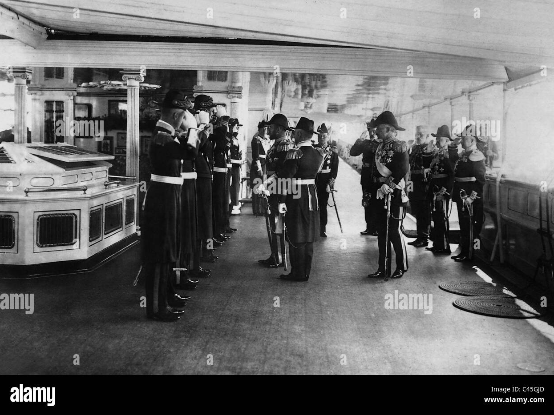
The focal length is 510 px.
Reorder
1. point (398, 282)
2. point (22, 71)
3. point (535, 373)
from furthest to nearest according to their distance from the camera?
point (22, 71), point (398, 282), point (535, 373)

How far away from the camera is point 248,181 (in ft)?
39.1

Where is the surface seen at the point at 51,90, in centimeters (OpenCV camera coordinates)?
(-482, -251, 1088)

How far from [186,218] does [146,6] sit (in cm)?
191

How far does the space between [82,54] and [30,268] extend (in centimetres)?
281

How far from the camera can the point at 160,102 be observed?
11.0 meters

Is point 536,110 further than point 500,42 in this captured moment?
Yes

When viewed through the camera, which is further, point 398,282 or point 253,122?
point 253,122

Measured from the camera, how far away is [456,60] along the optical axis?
250 inches

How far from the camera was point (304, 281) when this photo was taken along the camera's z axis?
209 inches

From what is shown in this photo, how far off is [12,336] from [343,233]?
5544mm

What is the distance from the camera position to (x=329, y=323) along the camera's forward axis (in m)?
4.01

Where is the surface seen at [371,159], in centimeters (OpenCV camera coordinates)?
(138, -70, 739)

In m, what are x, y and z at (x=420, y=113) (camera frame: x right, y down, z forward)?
(3.50, -2.29, 12.38)

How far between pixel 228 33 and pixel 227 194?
2.12 meters

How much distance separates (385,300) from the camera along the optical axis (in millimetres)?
4664

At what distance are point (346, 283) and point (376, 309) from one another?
0.87m

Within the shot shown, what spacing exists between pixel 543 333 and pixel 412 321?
0.95 metres

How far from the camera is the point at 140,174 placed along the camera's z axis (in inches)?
415

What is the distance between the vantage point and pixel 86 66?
6235mm

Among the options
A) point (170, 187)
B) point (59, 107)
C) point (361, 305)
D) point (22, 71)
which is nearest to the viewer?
point (170, 187)

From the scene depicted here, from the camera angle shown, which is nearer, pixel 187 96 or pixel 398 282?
pixel 187 96

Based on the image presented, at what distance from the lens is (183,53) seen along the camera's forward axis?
6192mm
